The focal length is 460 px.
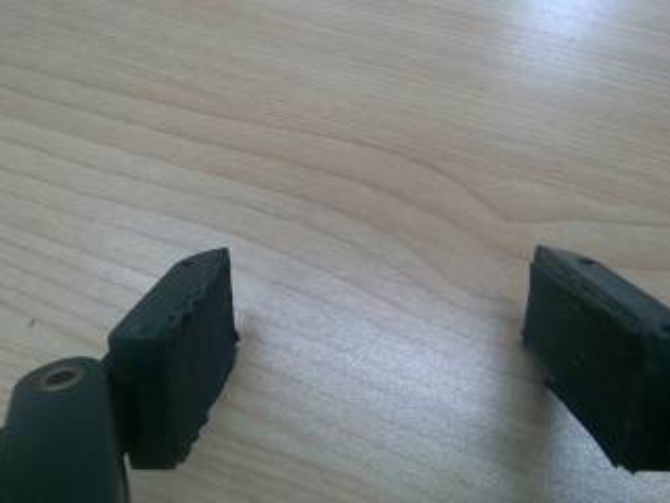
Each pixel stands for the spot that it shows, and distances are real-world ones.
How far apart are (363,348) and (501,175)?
0.066m

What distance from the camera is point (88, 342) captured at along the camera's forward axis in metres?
0.111

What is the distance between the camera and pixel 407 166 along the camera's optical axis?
5.31 inches

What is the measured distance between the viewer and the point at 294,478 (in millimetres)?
96

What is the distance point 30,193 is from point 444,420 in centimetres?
13.1

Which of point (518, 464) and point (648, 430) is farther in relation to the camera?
point (518, 464)

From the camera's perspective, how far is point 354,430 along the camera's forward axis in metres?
0.100

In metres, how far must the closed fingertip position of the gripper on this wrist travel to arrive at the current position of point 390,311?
0.009

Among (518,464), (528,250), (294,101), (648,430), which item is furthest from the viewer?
(294,101)

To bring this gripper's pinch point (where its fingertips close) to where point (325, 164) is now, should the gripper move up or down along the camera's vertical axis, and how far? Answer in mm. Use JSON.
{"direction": "up", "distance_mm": 32}

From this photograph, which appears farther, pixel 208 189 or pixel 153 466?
pixel 208 189

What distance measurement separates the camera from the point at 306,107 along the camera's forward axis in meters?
0.148

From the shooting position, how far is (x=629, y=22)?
16.4cm

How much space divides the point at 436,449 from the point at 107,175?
11.8 cm

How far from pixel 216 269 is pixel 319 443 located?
4.5cm

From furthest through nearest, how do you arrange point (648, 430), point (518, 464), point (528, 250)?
point (528, 250)
point (518, 464)
point (648, 430)

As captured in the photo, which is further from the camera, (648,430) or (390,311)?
(390,311)

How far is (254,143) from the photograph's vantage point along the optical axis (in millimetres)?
141

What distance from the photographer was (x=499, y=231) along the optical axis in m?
0.123

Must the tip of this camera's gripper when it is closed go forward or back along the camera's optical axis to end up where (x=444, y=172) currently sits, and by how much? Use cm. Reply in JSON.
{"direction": "forward", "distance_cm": 2.1}

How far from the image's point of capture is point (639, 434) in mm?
67

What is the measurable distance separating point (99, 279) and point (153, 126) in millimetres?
55

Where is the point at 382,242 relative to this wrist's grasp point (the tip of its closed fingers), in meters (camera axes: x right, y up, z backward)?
(0.003, 0.009, -0.010)

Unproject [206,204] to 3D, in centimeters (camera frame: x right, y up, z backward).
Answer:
(-3.7, 1.3, -13.1)

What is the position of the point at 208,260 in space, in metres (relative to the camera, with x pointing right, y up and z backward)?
(-0.024, -0.002, -0.085)

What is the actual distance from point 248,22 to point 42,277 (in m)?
0.116

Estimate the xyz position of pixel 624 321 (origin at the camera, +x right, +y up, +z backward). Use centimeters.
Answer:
(4.4, -1.1, -6.8)
